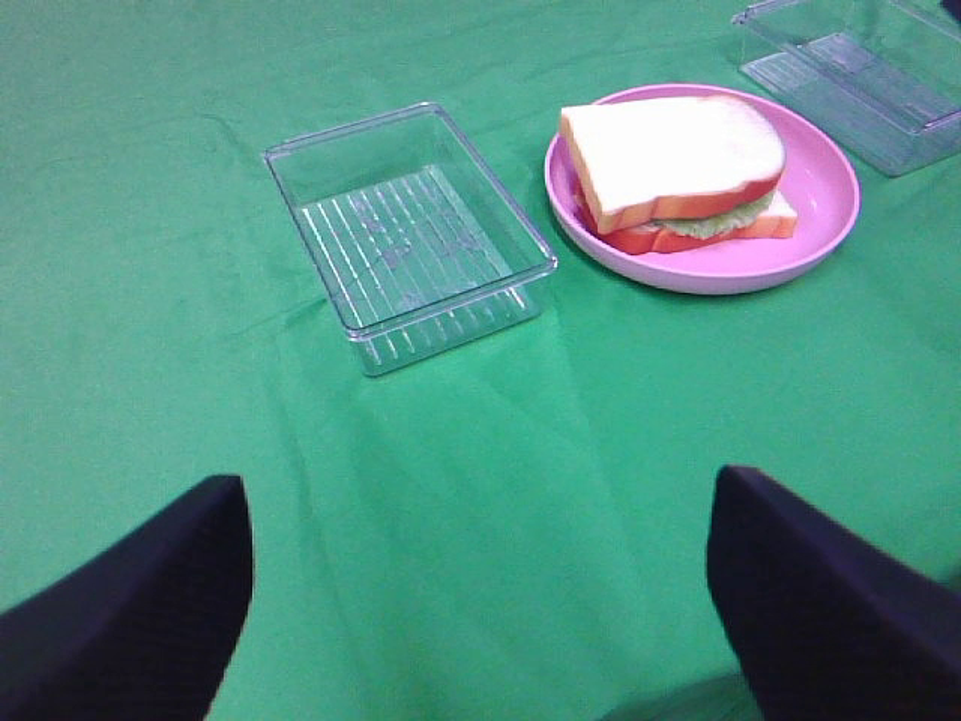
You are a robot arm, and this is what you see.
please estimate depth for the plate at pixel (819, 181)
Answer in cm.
53.3 cm.
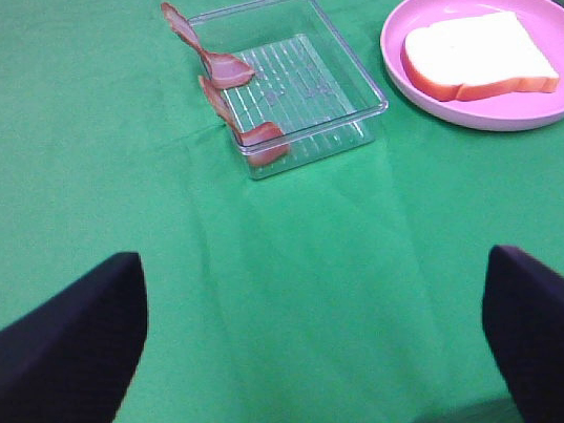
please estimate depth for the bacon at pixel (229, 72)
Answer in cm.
53.0 cm.
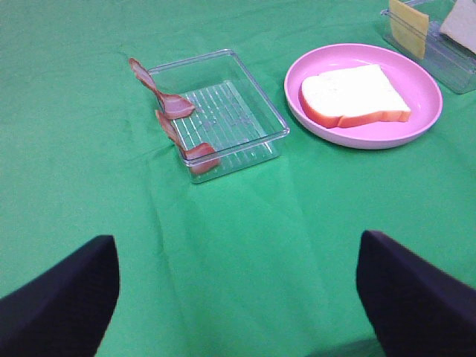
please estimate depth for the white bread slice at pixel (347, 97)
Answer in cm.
50.4 cm.
